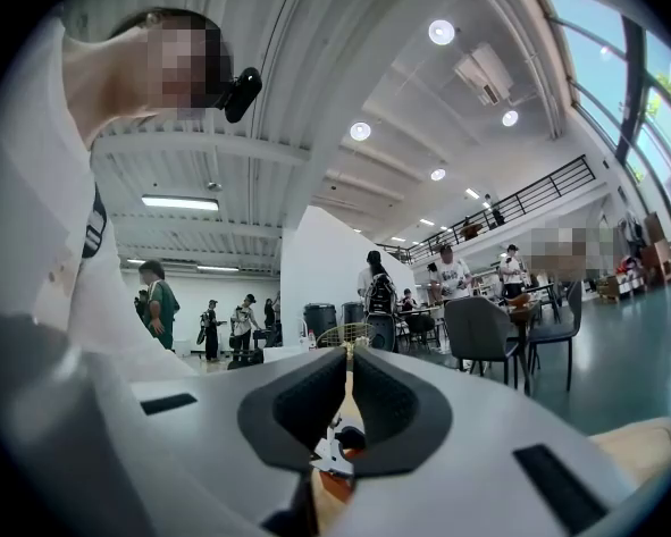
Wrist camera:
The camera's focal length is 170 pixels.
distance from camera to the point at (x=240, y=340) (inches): 131.6
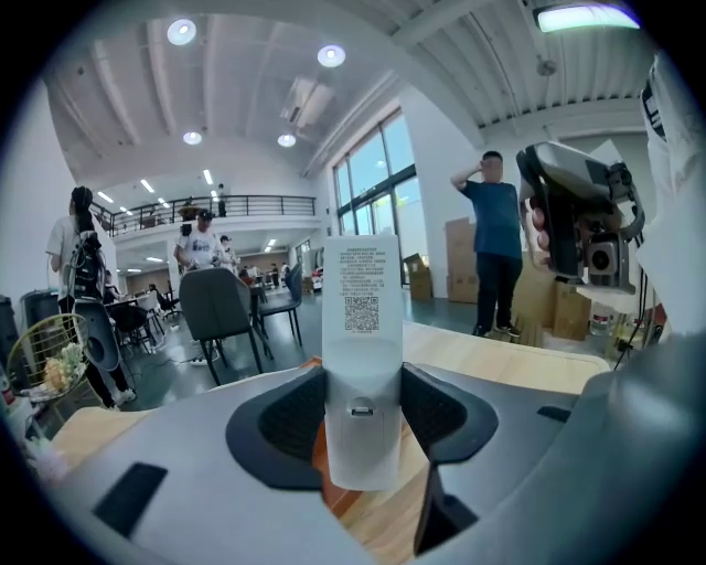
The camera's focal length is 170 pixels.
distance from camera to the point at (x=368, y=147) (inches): 155.2
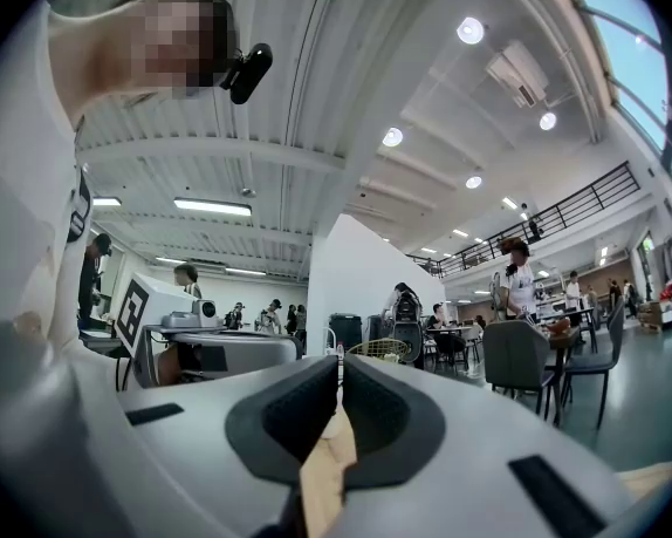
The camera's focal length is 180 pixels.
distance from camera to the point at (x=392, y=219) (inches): 275.4
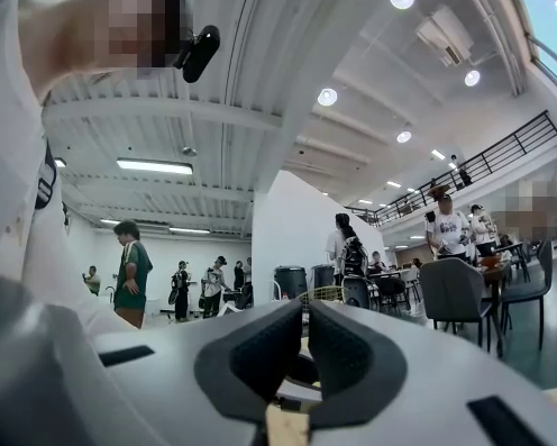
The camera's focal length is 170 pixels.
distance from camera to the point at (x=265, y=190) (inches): 123.8
